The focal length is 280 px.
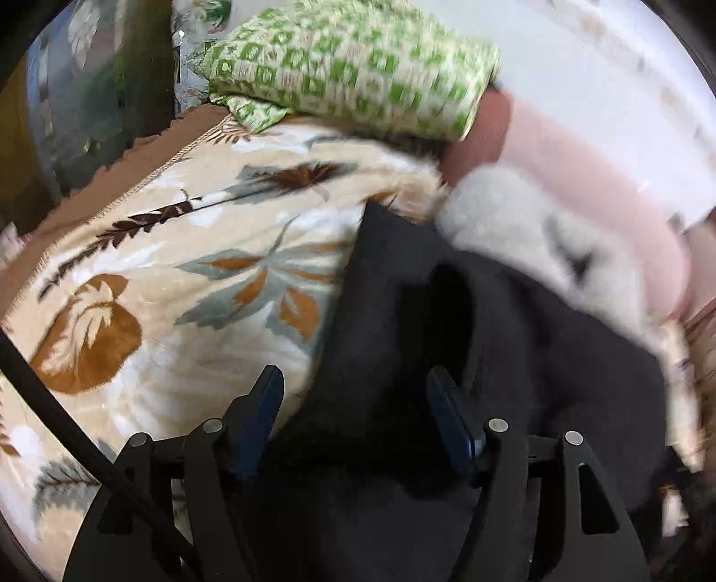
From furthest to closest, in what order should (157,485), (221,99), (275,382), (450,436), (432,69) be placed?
(221,99), (432,69), (275,382), (450,436), (157,485)

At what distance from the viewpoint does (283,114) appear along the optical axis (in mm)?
372

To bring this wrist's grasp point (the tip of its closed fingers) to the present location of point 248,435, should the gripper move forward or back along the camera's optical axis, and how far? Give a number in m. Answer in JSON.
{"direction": "back", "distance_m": 0.060}

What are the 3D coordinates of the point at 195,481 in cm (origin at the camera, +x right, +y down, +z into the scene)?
(-3.9, 4.4, 4.7)

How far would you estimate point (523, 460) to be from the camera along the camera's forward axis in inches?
2.10

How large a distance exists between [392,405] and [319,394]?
0.123 feet

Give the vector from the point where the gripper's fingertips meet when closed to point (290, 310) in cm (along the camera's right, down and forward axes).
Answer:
(-4.9, -2.7, 7.1)

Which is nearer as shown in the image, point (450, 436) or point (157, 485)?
point (157, 485)

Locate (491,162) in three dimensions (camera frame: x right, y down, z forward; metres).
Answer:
(0.218, -0.221, 0.368)

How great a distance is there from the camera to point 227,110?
1.247 feet

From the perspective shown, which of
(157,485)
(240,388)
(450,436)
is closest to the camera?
(157,485)

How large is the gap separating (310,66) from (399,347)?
15.75 inches

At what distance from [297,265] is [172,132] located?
39.5 centimetres

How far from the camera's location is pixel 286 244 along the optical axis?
0.790ft

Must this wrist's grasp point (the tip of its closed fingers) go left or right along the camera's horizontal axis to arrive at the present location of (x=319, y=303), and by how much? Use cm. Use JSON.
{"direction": "left", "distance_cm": 2.8}

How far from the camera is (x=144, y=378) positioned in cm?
13.5

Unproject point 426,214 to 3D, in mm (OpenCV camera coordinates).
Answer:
(88, -107, 330)

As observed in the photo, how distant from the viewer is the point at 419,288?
0.17 m

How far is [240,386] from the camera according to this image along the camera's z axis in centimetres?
15.2

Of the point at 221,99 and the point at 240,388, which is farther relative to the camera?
the point at 221,99

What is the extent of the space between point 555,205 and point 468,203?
0.547 feet

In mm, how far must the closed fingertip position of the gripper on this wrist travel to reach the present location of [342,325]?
35

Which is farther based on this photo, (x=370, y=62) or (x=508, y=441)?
(x=370, y=62)

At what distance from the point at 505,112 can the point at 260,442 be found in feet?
1.77

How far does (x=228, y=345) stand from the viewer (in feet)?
0.56

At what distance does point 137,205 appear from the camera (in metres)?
0.24

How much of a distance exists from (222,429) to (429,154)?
0.49 m
